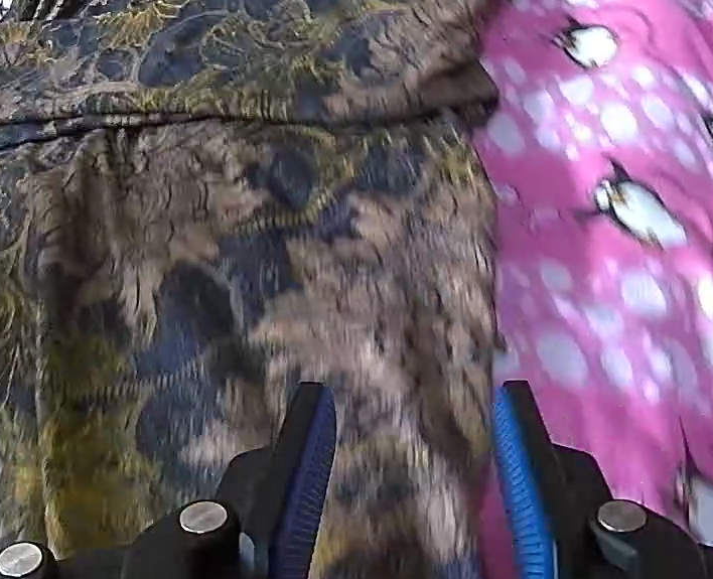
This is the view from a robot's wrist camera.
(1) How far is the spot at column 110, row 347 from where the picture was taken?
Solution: 22.9 cm
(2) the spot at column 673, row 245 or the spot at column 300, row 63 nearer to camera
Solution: the spot at column 673, row 245
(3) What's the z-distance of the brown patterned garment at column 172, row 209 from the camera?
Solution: 27.6 cm
